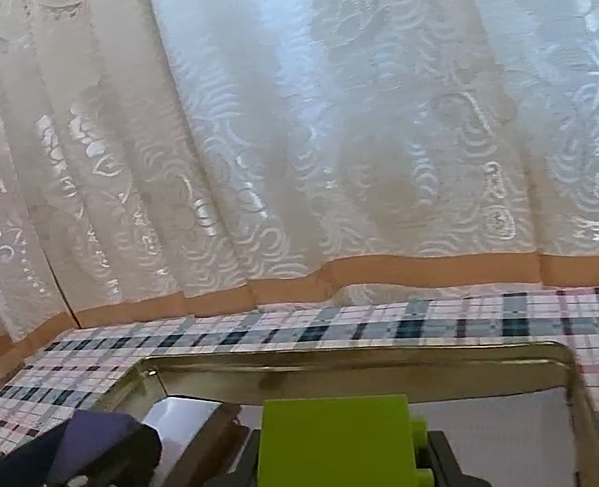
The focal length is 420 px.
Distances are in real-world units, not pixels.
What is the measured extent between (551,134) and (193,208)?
1.086 ft

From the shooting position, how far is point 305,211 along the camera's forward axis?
398 mm

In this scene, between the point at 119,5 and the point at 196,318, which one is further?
the point at 196,318

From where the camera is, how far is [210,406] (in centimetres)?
27.6

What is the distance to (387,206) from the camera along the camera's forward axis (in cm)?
36.8

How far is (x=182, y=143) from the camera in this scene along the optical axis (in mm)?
384

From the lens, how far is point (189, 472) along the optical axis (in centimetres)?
19.2

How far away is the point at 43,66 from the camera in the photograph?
1.315ft

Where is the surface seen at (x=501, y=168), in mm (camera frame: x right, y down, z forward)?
(156, -65, 305)

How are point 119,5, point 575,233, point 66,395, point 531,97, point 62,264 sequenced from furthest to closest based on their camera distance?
point 62,264
point 66,395
point 119,5
point 575,233
point 531,97

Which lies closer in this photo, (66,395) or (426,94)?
(426,94)

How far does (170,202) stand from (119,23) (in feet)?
0.652

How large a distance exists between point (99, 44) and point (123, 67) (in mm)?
45

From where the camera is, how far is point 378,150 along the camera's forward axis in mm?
350

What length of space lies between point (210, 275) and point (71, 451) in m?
0.307

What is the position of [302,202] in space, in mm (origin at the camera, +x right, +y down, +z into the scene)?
(3, -38, 394)

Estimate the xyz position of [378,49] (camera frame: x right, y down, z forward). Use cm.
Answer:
(5.7, -15.8, 30.9)

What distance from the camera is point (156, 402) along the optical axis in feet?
0.960

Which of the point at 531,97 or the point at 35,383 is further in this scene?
the point at 35,383

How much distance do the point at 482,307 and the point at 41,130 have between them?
527mm

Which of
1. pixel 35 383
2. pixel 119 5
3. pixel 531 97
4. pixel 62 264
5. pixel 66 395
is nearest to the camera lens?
pixel 531 97

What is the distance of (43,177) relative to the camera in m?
0.469

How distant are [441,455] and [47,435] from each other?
0.516ft
